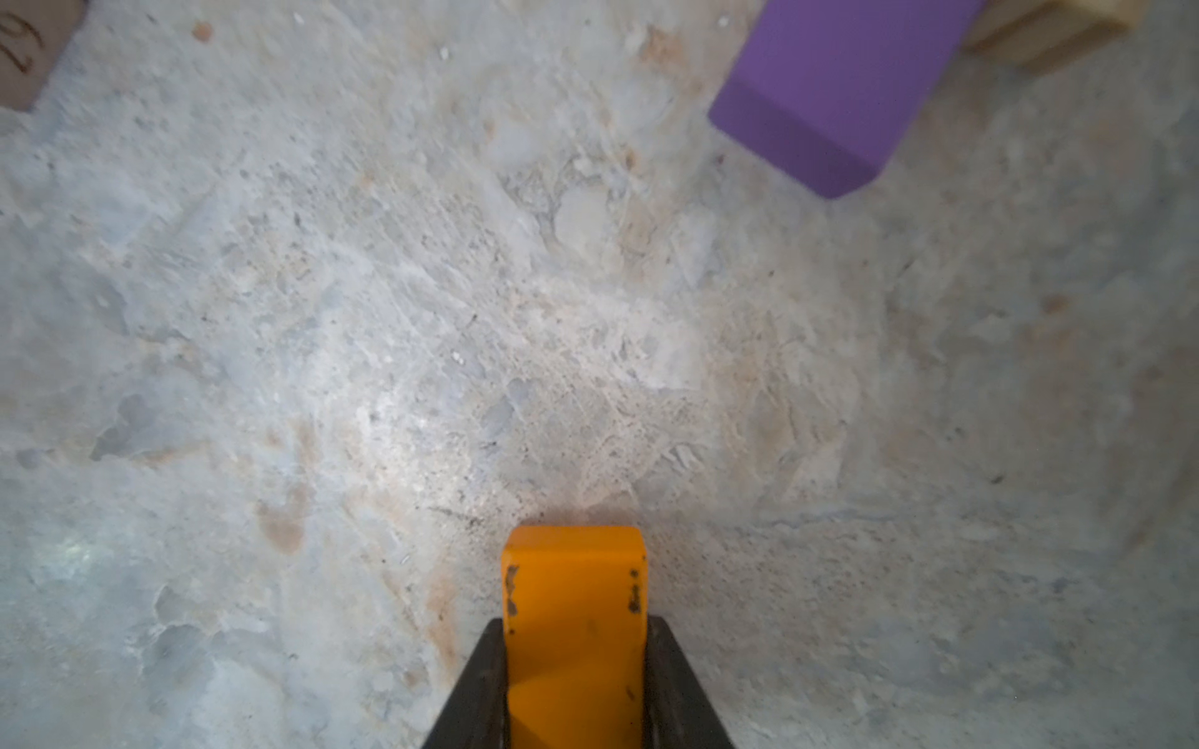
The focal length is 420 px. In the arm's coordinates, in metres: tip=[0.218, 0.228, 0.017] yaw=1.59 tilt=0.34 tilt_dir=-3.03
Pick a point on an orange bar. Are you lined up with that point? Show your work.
Orange bar: pixel (574, 585)
Where the gripper would land: (572, 645)
Gap right in the image ≈ 0.000 m
Gap up in the image ≈ 0.019 m
Image right, in the arm's axes = (cos(yaw), sin(yaw)) = (cos(1.59), sin(1.59)) = (-0.019, 1.000)
Image up, in the arm's axes = (-sin(yaw), cos(yaw)) = (-1.000, -0.019)
Move = gap right · image right + gap up · image up = 0.000 · (-0.019, 1.000) + 0.019 · (-1.000, -0.019) = (-0.019, 0.000) m
Target = tip + move = (0.218, 0.228) + (-0.019, 0.000) = (0.199, 0.228) m
Length of the move = √((-0.019)² + 0.000²) = 0.019 m
Lined up (within 0.02 m)? 0.019 < 0.02, so yes
